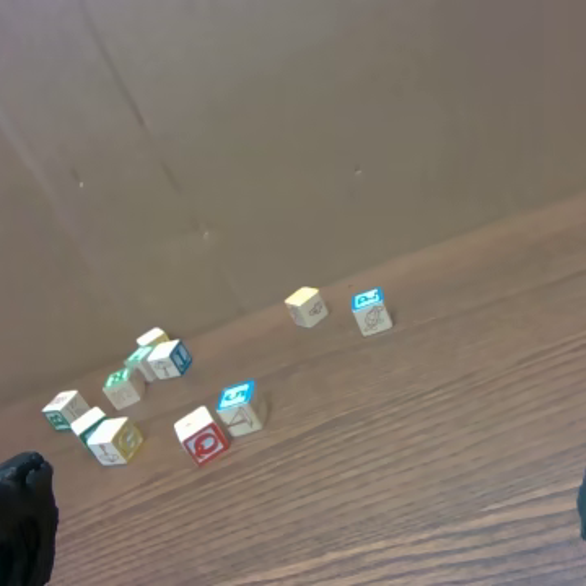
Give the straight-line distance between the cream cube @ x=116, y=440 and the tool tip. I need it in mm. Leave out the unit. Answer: 423
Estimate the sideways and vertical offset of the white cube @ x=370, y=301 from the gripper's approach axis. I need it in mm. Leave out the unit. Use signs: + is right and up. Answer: 34, -139
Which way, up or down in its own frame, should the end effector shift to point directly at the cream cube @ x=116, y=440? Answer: down
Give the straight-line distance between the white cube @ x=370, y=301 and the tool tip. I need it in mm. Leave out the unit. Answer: 391
